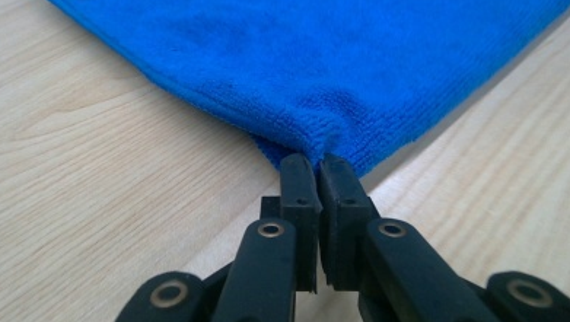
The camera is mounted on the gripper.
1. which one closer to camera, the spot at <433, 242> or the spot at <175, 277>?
The spot at <175, 277>.
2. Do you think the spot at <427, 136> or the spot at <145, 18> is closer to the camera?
The spot at <427, 136>.
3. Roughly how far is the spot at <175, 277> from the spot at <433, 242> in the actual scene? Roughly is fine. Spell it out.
Ninety-two millimetres.
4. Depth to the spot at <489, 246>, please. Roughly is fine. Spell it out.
One hundred thirteen millimetres.
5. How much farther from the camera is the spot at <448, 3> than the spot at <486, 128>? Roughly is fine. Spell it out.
Thirty-eight millimetres.
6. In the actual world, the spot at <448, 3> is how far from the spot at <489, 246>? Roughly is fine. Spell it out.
One hundred thirty-five millimetres.
